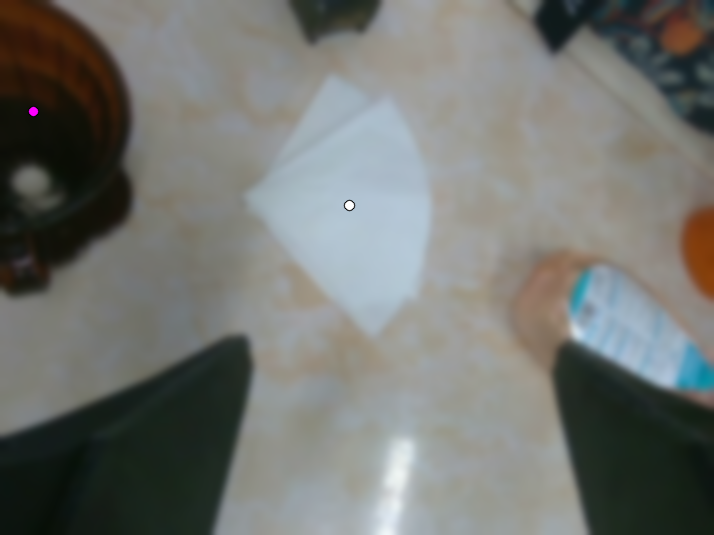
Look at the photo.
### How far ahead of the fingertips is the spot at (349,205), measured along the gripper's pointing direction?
161 mm

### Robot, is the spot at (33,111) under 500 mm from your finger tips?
Yes

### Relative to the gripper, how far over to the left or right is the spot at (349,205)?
Left by 31 mm

